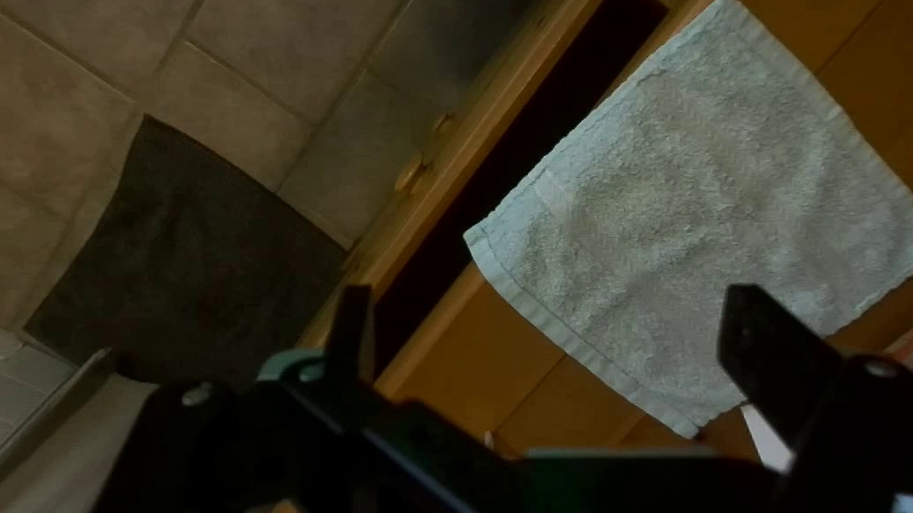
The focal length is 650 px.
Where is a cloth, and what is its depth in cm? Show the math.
Location: (717, 184)
Edges: (571, 354), (844, 113)
Apparent span = sqrt((844 - 571)^2 + (354 - 113)^2) = 364 px
Physical span: about 23.1 cm
Distance from the camera = focal length * physical span / apparent span = 650 * 23.1 / 364 = 41.3 cm
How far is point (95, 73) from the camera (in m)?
1.28
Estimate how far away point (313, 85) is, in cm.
127.6
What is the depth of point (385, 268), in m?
0.56
